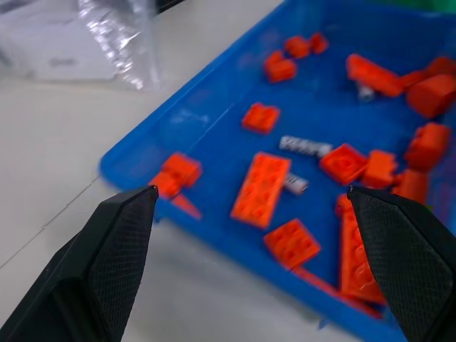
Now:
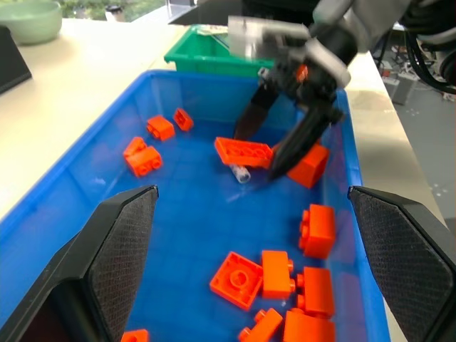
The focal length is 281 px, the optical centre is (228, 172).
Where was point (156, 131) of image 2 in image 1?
[293, 48]
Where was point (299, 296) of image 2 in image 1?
[394, 188]
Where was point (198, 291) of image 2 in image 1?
[310, 166]
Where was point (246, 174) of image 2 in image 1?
[371, 92]
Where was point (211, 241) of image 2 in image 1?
[327, 137]
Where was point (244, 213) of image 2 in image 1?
[361, 123]
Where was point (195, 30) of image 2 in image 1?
out of view
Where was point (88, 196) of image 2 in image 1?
[237, 85]
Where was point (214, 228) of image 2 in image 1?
[331, 129]
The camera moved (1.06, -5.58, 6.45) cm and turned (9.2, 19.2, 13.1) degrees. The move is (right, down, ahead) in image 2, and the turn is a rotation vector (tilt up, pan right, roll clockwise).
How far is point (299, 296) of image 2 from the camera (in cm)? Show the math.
In image 1: (394, 188)
Lens distortion: small
Corrected for the turn = (394, 188) rotated by (-9.2, -19.2, -13.1) degrees = (290, 205)
Parallax in y = 205 - 296 = -91 px
Pixels from centre = 205 - 172 = 33 px
Depth = (focal length × move down - pixels from centre × move ahead) / parallax = (281 × (-5.58) - 33 × 6.45) / (-91) = (-1567.98 - 212.85) / (-91) = -1780.83 / (-91) = 19.6 cm
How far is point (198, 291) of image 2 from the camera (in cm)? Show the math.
In image 1: (310, 166)
Lens distortion: small
Corrected for the turn = (310, 166) rotated by (-9.2, -19.2, -13.1) degrees = (216, 203)
Parallax in y = 203 - 291 = -88 px
Pixels from centre = 203 - 172 = 31 px
Depth = (focal length × move down - pixels from centre × move ahead) / parallax = (281 × (-5.58) - 31 × 6.45) / (-88) = (-1567.98 - 199.95) / (-88) = -1767.93 / (-88) = 20.1 cm
